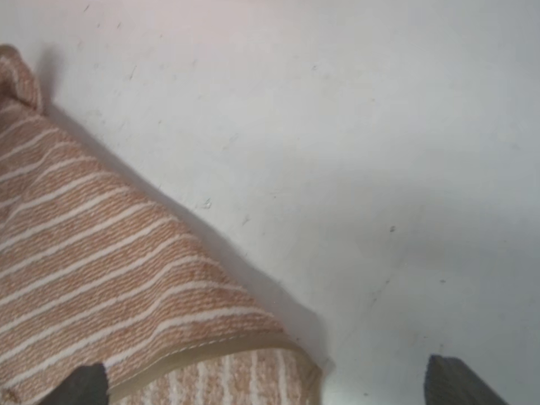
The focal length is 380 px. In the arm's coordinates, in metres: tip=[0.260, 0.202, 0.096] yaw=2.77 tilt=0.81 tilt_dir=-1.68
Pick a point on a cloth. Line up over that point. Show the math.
Cloth: pixel (67, 276)
Going straight down, the gripper lands at: (267, 335)
Gap right in the image ~ -0.106 m
Gap up in the image ~ 0.022 m
Image right, in the arm's axes = (cos(yaw), sin(yaw)) = (cos(2.77), sin(2.77)) = (-0.932, 0.363)
Image up, in the arm's axes = (-sin(yaw), cos(yaw)) = (-0.363, -0.932)
Move = gap right * image right + gap up * image up = -0.106 * (-0.932, 0.363) + 0.022 * (-0.363, -0.932) = (0.091, -0.059) m
Target = tip + move = (0.260, 0.202) + (0.091, -0.059) = (0.351, 0.143) m
Length of the move = sqrt(0.091**2 + (-0.059)**2) = 0.108 m
Already lined up (within 0.02 m)? 0.108 >= 0.02, so no
